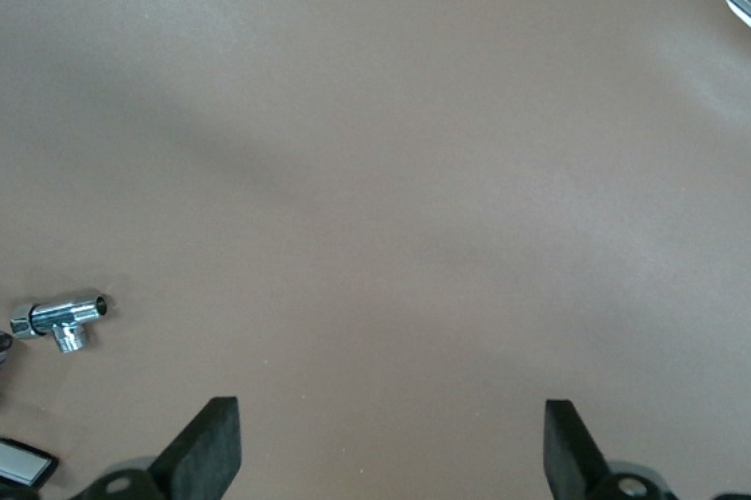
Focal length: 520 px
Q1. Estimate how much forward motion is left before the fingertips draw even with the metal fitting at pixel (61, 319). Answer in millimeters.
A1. Approx. 207 millimetres.

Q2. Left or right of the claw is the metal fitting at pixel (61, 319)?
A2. Going by the photo, left.

